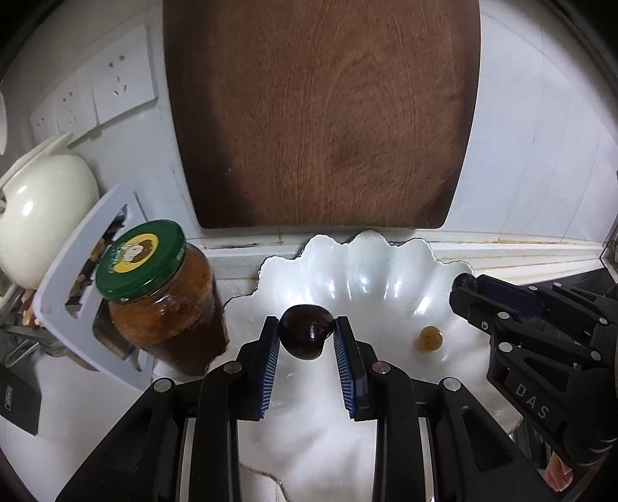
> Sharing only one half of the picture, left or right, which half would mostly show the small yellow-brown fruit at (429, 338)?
Right.
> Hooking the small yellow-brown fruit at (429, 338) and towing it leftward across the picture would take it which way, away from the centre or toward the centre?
Toward the centre.
